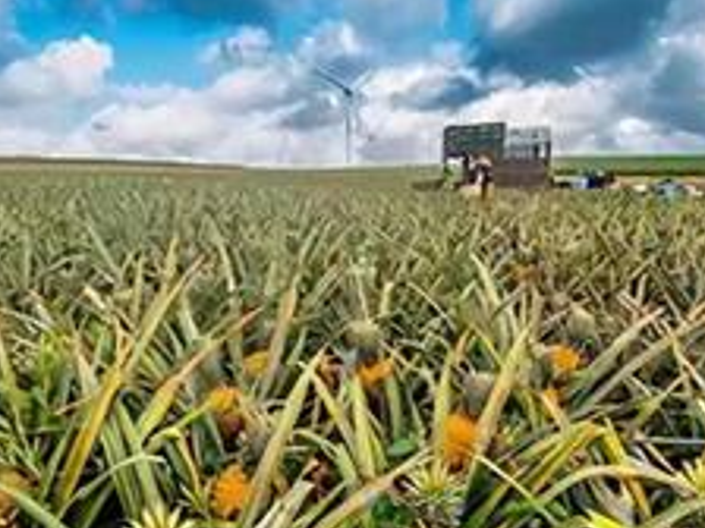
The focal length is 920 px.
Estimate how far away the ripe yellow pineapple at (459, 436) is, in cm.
127.8
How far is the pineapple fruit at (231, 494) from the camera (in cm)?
118.8
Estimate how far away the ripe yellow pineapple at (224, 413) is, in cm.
145.3
